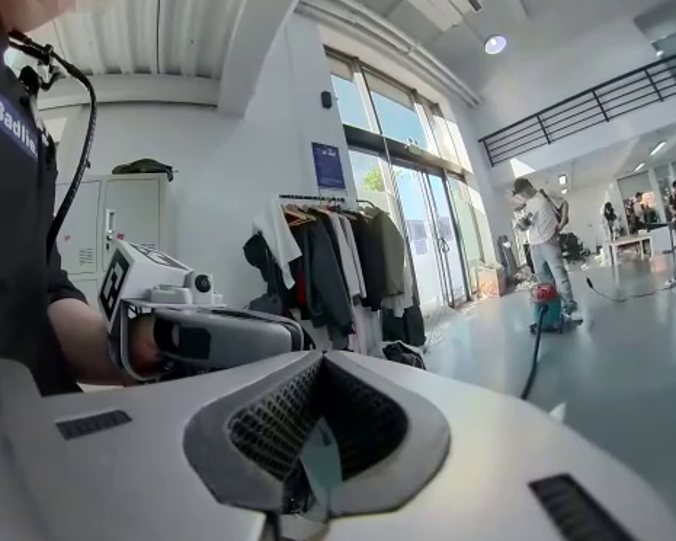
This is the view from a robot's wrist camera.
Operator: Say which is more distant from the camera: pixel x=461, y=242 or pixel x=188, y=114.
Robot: pixel x=461, y=242
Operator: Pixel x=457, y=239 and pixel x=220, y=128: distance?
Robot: about 4.0 m
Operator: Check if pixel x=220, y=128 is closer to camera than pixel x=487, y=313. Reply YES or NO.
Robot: YES
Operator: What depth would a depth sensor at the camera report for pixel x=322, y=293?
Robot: about 1.2 m
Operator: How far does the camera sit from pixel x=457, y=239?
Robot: about 3.8 m
